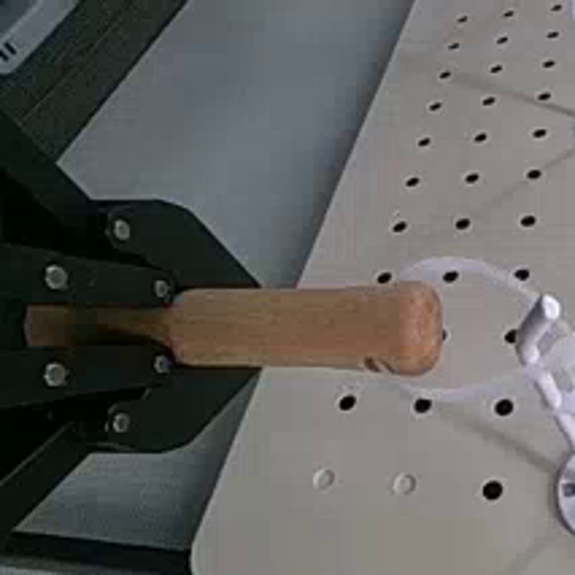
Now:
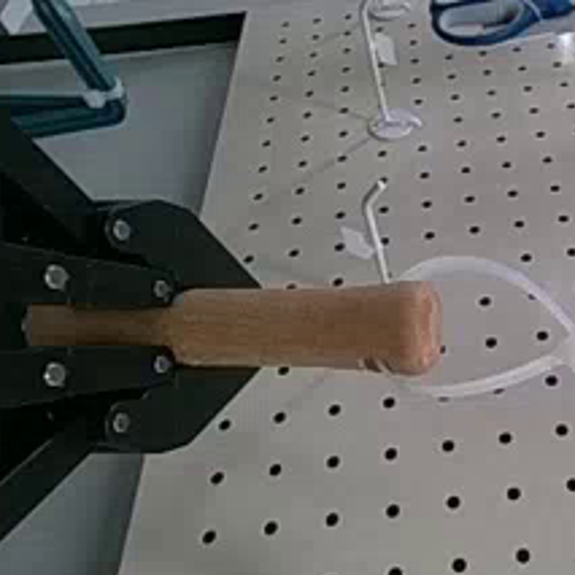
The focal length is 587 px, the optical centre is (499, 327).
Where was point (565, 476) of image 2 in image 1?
out of view
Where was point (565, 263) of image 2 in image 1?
out of view
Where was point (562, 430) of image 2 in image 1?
out of view
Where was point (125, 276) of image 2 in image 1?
on the gripper
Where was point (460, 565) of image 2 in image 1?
out of view
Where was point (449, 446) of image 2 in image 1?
out of view
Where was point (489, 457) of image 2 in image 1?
out of view
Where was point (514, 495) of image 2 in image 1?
out of view
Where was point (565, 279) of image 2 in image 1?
out of view
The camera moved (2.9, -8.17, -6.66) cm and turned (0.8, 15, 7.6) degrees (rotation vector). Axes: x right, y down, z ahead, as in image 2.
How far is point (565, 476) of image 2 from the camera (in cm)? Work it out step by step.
Same point in image 1: out of view, so can't triangulate
Depth by eye ≈ 28.3 cm
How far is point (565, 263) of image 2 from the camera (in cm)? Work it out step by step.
Same point in image 1: out of view, so can't triangulate
Depth by eye ≈ 35.8 cm
